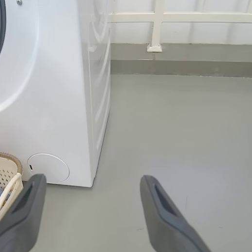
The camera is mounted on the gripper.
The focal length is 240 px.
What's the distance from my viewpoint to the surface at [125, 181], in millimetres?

636 millimetres

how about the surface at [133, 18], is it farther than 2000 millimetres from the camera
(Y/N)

N

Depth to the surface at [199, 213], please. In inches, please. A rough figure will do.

22 inches

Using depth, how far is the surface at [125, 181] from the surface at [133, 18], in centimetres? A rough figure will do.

78 centimetres

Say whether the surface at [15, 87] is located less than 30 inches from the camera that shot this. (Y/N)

Y

